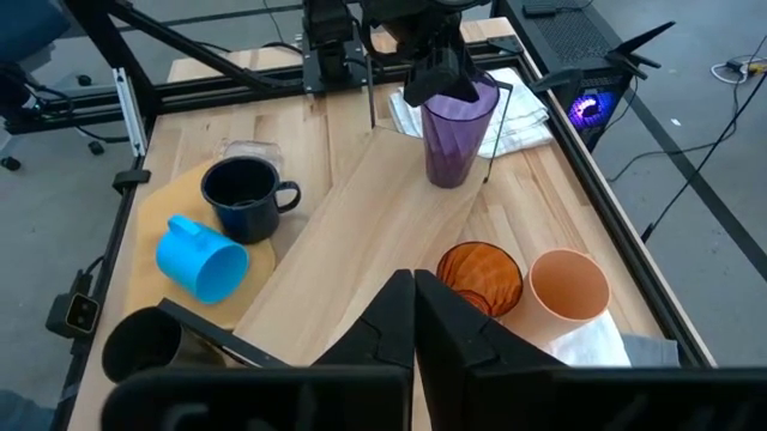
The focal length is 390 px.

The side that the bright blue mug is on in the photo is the left.
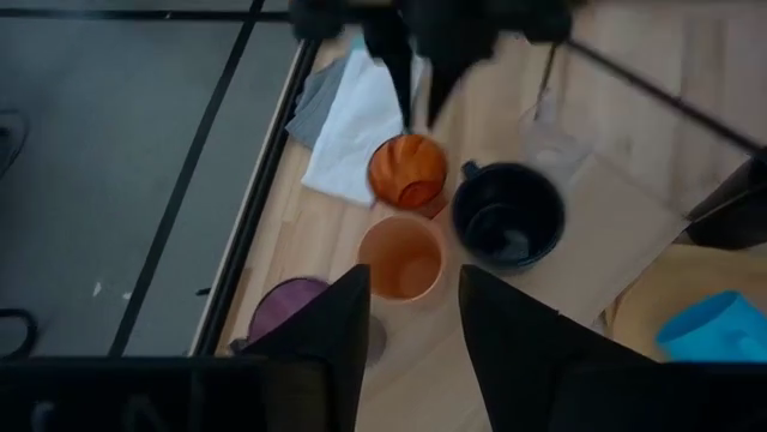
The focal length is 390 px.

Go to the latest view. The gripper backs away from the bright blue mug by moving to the left.
